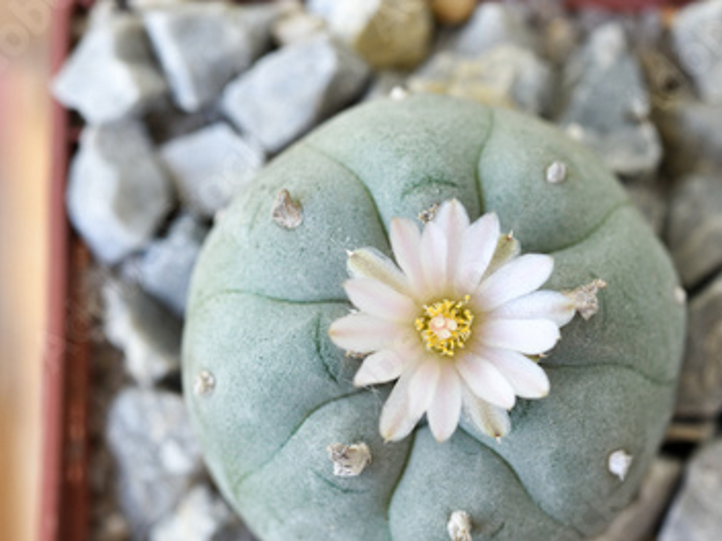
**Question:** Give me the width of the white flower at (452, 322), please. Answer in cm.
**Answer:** Around 2 cm.

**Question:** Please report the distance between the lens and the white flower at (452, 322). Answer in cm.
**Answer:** Around 14 cm.

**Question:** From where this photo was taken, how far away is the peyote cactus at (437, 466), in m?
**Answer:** Around 0.15 m.

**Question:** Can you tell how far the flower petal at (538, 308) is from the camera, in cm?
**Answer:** Around 14 cm.

